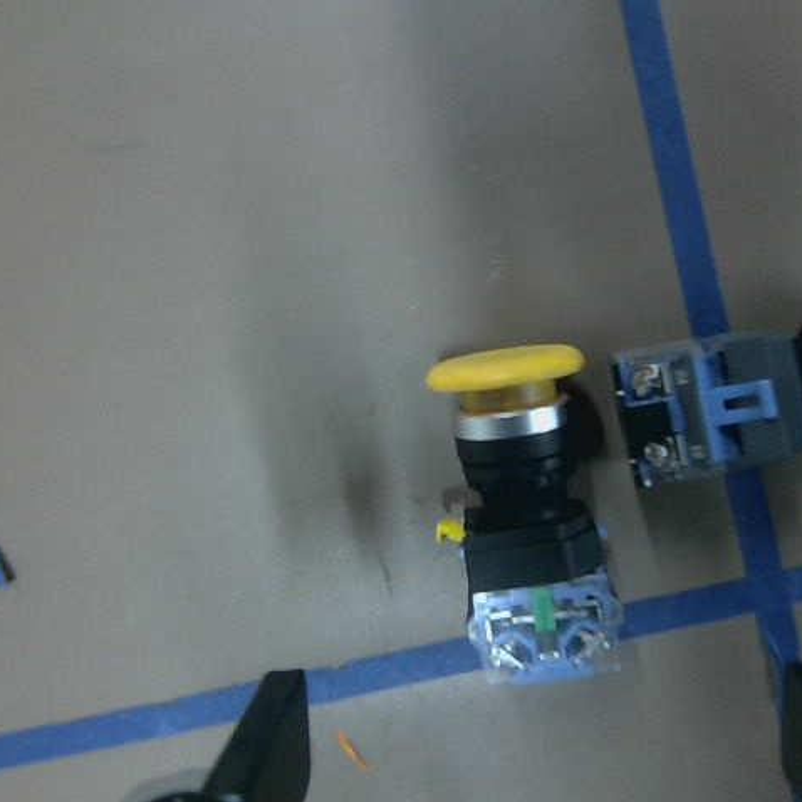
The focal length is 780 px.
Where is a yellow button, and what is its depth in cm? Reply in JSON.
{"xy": [490, 369], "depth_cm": 17.4}
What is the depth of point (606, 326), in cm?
20.7
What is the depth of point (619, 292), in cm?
20.6
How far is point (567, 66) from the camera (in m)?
0.20
